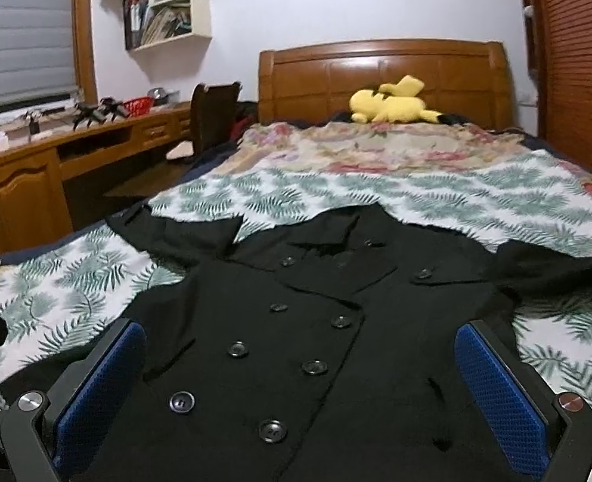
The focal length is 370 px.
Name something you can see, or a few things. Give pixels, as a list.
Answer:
- black double-breasted coat (304, 348)

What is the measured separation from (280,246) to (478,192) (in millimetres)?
538

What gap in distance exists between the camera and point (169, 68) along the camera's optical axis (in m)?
2.162

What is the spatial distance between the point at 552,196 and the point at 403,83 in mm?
1188

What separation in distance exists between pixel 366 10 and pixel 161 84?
1.388 meters

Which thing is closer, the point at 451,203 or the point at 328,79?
the point at 451,203

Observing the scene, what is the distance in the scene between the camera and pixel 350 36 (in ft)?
6.099

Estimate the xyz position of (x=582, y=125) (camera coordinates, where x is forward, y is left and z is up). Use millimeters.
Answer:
(1012, -1034, 397)

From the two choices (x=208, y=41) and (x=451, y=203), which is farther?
(x=208, y=41)

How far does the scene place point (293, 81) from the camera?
1945 mm

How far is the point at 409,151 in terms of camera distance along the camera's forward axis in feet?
4.598

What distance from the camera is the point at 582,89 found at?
976 millimetres

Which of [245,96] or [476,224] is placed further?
[245,96]

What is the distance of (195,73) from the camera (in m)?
2.148

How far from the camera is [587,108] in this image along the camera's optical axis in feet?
3.142

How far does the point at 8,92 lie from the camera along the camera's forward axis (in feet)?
4.105

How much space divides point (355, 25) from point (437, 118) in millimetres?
742

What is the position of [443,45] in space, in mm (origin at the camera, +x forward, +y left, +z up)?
(1691, -790, 1034)
